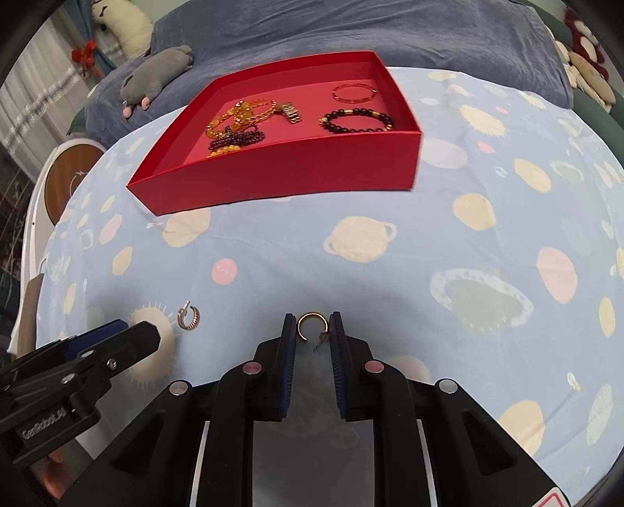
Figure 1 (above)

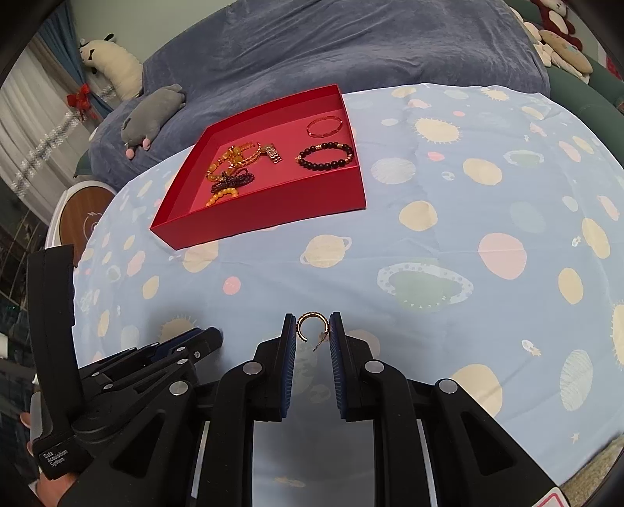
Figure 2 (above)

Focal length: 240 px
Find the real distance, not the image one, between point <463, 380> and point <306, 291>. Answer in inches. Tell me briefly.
About 5.4 in apart.
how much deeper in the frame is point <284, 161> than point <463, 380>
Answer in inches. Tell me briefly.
The gap is 6.9 in.
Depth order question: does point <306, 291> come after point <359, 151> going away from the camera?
Nope.
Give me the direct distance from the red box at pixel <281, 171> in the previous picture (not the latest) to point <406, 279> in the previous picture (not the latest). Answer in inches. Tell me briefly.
My estimate is 4.1 in.
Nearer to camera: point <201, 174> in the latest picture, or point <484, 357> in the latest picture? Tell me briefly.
Point <484, 357> in the latest picture is closer.
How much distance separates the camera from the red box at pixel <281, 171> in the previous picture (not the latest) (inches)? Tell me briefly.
6.0 in or so.
